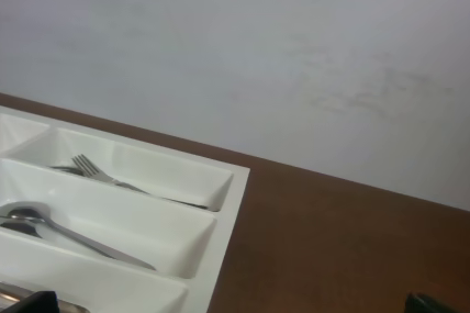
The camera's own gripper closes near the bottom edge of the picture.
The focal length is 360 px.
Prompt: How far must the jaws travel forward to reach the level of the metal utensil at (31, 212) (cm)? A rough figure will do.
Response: 25 cm

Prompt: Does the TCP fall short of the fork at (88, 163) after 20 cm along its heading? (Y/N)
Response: Y

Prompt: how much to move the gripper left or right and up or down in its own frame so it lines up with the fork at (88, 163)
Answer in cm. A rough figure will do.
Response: 19 cm left, then 11 cm down

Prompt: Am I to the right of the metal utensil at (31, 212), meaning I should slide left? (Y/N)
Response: Y

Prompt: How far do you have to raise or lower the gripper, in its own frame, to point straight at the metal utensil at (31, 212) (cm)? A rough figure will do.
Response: 11 cm down

